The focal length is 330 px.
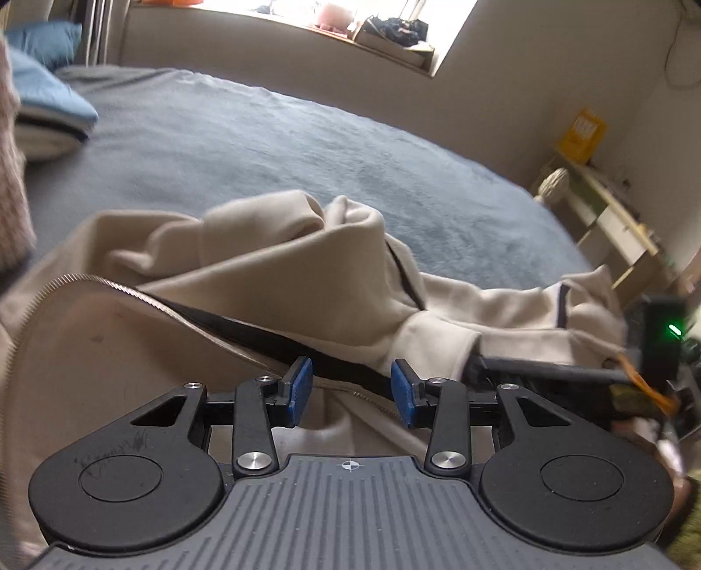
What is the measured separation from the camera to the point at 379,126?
67.7cm

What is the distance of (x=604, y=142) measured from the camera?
119.4 cm

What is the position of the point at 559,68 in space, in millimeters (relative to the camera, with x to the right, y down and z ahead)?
(963, -1036, 1033)

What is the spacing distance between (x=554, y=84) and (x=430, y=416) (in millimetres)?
1695

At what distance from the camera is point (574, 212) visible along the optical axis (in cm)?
120.8

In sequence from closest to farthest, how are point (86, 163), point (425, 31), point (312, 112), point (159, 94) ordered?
point (86, 163) → point (159, 94) → point (312, 112) → point (425, 31)

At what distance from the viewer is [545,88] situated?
3.673ft

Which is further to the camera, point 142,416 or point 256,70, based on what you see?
point 256,70

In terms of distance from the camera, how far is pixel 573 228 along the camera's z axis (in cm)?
122.3

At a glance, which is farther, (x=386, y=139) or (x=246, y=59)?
(x=246, y=59)

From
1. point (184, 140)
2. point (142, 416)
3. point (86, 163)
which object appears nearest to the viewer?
point (142, 416)

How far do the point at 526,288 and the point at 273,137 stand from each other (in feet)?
1.406

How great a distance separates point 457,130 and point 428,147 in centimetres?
77.6

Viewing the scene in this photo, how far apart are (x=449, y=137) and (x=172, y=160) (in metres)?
1.324

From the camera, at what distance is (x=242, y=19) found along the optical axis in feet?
2.904

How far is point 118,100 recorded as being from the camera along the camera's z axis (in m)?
0.368

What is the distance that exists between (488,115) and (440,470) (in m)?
1.575

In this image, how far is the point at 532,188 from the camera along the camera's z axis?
4.784ft

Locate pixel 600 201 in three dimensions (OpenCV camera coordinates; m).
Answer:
(1.052, -0.378, 1.059)

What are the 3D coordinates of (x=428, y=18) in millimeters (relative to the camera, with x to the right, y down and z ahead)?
(402, -1447, 1258)

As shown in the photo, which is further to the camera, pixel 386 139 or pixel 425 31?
pixel 425 31

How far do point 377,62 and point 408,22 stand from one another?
1.788 ft

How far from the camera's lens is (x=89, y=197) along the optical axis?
23.1 cm
